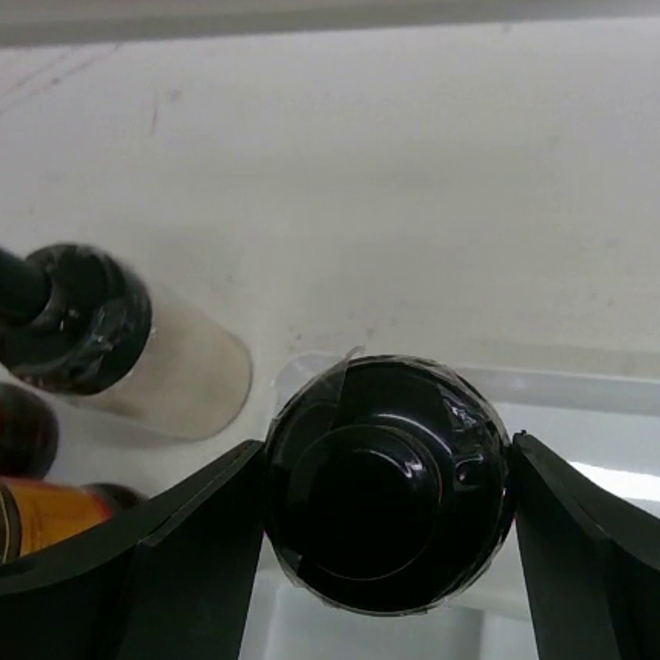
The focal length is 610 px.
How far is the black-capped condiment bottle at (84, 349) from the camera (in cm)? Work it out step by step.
Real span: about 5.5 cm
Opposite edges: (61, 395), (126, 266)
Span in the image = sqrt((126 - 61)^2 + (395 - 266)^2) = 144 px
Depth = focal length * real span / span in the image = 610 * 5.5 / 144 = 23.3 cm
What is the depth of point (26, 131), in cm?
41.0
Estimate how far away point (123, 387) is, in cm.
23.8
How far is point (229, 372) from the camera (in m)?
0.299
